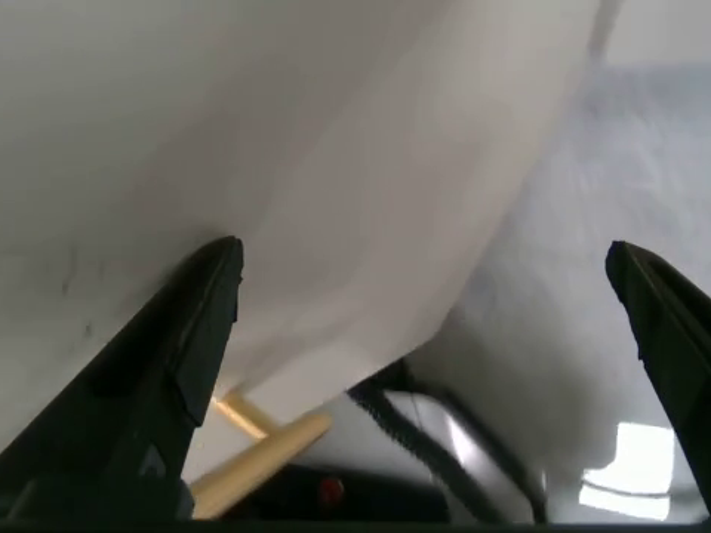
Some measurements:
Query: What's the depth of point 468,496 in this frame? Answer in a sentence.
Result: I'd say 0.489 m.
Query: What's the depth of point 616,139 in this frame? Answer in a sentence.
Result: I'd say 0.664 m.
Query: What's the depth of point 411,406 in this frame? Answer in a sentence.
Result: I'd say 0.507 m.
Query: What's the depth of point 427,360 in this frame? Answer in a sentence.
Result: I'd say 0.757 m.
